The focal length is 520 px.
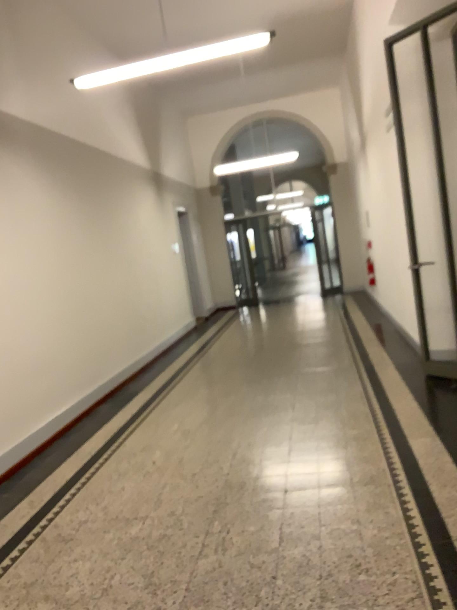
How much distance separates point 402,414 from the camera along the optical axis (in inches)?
155

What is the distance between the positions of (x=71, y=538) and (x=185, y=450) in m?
1.19

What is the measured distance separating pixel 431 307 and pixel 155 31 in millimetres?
3253

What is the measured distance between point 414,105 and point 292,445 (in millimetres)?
3167

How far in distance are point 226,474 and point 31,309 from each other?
2414 millimetres

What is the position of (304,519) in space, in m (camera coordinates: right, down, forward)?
(0.40, 1.14, 2.72)

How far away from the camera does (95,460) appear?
13.1 feet

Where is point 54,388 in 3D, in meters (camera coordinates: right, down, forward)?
(-1.64, 0.80, 4.84)

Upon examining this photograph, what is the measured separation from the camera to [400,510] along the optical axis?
266 cm

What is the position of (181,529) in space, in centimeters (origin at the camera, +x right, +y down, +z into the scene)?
(-26, 123, 281)

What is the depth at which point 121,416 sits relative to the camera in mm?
4973

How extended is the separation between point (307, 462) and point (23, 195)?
11.3 ft

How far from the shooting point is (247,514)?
9.37 feet

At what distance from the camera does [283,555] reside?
244 cm

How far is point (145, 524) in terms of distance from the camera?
115 inches

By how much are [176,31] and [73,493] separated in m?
3.30

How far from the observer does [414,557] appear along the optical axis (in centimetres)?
228

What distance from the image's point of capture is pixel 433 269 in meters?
4.56
